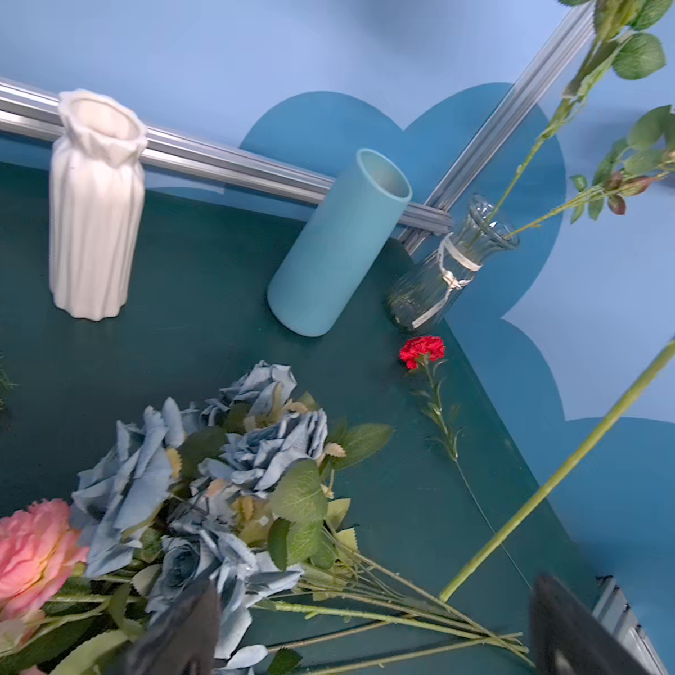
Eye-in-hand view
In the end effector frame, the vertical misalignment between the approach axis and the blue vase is 2.5 centimeters up.
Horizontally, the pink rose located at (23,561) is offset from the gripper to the left.
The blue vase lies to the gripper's left.
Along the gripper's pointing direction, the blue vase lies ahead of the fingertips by 34.8 centimeters.
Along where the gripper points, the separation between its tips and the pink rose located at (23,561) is 8.0 centimeters.
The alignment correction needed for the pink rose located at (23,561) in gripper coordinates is 19.6 centimeters left and 9.8 centimeters down.
